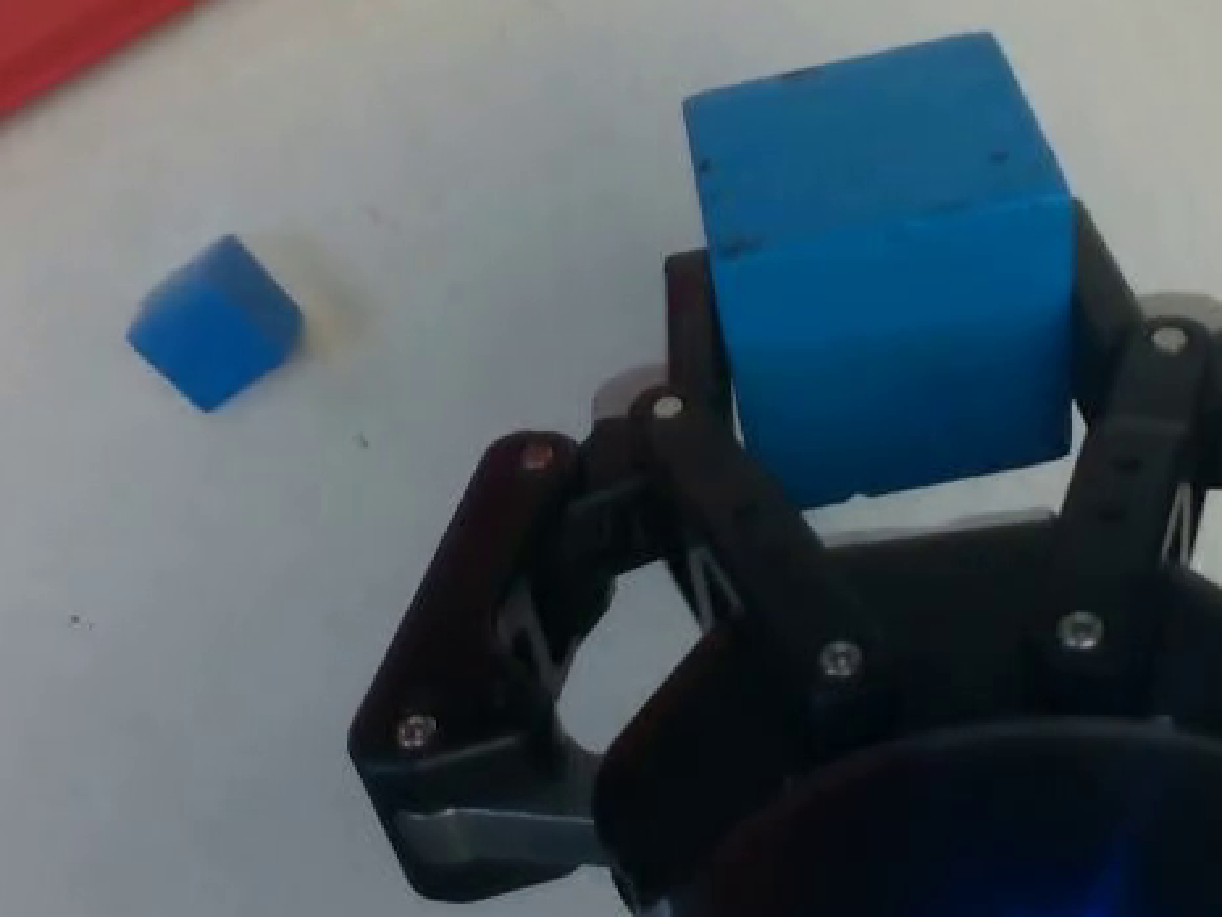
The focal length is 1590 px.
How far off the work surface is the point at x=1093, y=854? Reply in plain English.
The point at x=1093, y=854 is 32 cm above the work surface.
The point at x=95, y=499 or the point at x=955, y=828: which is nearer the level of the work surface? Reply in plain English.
Of the point at x=95, y=499 and the point at x=955, y=828, the point at x=95, y=499 is lower.
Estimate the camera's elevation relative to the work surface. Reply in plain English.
The lens's height over the work surface is 40 cm.
